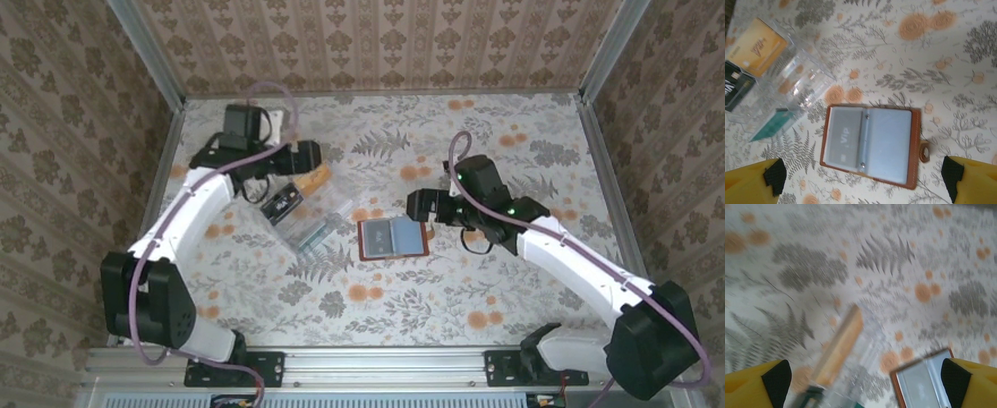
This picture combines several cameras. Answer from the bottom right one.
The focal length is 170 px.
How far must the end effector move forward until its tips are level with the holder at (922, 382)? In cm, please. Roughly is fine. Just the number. 14
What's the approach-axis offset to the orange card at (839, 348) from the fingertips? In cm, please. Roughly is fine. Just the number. 7
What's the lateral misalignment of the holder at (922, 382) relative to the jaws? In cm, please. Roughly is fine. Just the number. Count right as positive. 11
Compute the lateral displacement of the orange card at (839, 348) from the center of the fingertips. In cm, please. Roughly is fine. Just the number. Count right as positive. -3
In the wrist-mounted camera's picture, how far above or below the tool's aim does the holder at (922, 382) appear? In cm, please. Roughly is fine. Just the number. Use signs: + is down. 19
